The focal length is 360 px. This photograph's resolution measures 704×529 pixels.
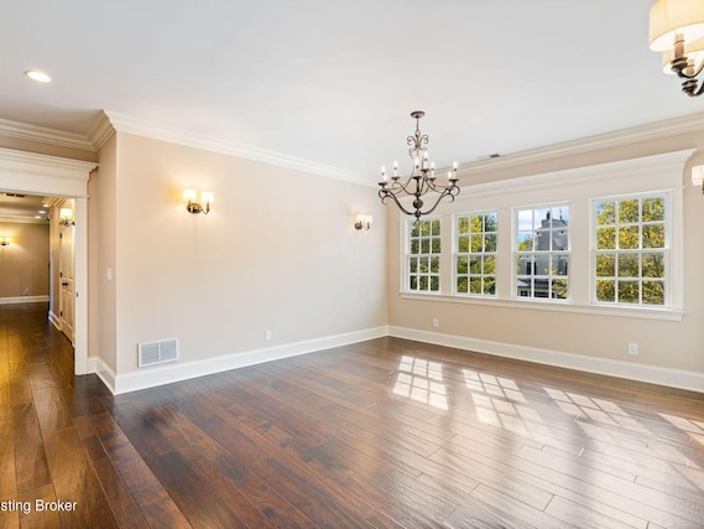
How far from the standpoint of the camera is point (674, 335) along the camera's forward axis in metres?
4.10

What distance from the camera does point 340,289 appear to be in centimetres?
595

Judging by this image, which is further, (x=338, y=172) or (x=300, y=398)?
(x=338, y=172)

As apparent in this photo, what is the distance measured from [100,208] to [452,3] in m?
4.26

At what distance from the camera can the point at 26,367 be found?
4.51m

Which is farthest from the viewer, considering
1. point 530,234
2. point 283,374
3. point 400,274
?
point 400,274

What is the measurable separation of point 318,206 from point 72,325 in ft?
14.9

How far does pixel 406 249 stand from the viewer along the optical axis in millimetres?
6604

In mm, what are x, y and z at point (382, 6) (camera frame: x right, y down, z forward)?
(179, -1535, 2186)

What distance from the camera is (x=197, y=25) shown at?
230 cm

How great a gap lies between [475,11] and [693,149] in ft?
10.8

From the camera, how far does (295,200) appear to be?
17.4ft

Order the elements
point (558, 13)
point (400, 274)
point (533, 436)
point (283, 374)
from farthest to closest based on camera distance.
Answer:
point (400, 274)
point (283, 374)
point (533, 436)
point (558, 13)

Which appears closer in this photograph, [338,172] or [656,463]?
[656,463]

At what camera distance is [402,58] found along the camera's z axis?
8.99ft

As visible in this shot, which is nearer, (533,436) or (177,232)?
(533,436)

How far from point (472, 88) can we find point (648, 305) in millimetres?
3260

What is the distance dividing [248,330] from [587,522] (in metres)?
3.84

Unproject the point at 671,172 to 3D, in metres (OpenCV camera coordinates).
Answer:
(3.44, -0.99, 4.11)

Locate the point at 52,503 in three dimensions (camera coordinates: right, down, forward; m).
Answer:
(-1.69, 1.35, 1.99)

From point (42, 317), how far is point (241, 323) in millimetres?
6864

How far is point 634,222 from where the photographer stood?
444cm

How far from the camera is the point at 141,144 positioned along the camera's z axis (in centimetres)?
384
